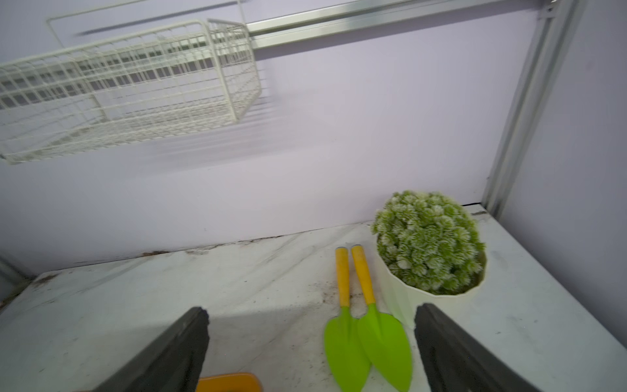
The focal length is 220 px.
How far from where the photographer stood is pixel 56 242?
0.54m

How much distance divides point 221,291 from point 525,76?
65.2 centimetres

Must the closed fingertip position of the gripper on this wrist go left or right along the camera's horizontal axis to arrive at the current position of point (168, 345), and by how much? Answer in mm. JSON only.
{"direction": "left", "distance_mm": 48}

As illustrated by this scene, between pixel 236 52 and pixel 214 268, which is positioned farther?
pixel 214 268

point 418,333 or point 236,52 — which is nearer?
point 418,333

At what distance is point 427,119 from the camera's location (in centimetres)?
39.7

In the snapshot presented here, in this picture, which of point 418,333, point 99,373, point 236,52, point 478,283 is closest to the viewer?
point 418,333

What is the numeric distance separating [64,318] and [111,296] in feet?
0.28

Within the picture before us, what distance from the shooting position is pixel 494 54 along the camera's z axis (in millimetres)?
346

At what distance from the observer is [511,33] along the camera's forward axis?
33.3 cm

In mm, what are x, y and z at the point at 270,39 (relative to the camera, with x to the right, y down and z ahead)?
(-54, -200, 308)

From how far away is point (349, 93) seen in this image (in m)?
0.37

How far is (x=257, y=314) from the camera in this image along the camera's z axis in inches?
15.74

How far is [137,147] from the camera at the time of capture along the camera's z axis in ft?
1.34

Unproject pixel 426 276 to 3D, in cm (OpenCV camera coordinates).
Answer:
(14.2, 9.5, 26.8)

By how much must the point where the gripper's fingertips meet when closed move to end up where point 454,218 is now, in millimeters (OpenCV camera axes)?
(182, -21, 182)

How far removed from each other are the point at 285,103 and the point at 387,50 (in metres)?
0.18

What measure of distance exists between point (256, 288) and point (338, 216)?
0.751 feet

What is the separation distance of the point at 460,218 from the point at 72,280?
839mm

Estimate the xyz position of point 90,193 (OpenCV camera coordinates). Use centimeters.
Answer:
(-46.5, 0.2, 46.5)

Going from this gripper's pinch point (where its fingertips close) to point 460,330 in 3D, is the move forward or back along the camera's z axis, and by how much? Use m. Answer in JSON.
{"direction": "back", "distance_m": 0.018}

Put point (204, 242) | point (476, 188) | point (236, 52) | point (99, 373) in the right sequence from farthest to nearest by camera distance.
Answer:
1. point (204, 242)
2. point (476, 188)
3. point (99, 373)
4. point (236, 52)

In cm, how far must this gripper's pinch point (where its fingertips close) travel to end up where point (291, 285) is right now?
36.0

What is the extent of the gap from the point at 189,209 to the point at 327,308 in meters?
0.35

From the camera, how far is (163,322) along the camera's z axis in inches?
16.48

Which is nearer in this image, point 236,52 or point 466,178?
point 236,52

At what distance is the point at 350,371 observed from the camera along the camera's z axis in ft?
0.99
